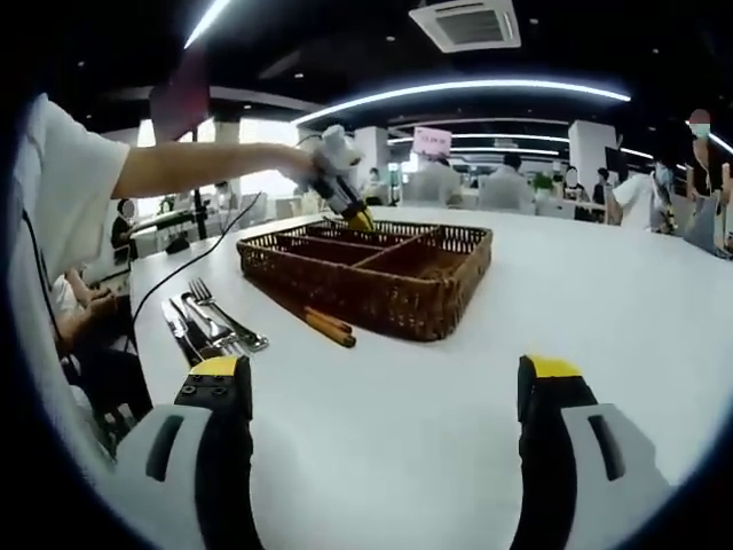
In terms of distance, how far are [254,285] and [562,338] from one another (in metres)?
0.380

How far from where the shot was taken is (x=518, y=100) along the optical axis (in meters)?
2.790

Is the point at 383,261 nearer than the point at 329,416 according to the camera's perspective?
No

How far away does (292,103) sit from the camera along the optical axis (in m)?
3.299

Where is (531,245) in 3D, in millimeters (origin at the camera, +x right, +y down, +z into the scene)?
(358, -26, 485)

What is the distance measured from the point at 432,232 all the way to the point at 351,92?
12.831 ft

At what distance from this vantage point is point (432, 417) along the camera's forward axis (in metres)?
0.118

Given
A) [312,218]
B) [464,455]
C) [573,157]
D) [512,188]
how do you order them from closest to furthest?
[464,455]
[312,218]
[512,188]
[573,157]

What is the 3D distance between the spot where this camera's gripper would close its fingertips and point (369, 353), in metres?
0.062

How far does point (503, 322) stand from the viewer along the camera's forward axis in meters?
0.209

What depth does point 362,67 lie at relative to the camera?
250.8 cm

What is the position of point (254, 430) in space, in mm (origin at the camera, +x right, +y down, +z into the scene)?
(-73, 103, 103)

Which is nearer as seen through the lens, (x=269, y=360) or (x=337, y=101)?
(x=269, y=360)

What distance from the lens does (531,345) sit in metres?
0.168

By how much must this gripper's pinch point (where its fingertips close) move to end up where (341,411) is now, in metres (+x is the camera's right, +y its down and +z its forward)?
(-0.033, 0.039, -0.003)

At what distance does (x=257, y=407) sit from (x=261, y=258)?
0.730ft

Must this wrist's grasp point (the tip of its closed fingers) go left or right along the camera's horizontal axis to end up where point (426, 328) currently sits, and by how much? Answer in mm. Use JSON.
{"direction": "right", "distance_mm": 28}

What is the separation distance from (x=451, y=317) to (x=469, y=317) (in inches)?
1.76

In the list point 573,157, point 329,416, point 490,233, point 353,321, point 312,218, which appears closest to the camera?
point 329,416

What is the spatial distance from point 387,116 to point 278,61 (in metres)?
2.531

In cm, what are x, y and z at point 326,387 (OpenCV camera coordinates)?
(-3.4, 8.9, 14.5)

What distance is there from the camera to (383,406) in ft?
0.426

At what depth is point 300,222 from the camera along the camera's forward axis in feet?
2.847

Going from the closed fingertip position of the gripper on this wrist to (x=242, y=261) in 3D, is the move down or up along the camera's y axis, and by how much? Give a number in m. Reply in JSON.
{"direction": "up", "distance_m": 0.047}

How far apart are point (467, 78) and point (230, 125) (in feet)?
12.205

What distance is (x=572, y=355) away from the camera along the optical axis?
0.469ft

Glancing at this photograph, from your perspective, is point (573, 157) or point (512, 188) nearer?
point (512, 188)
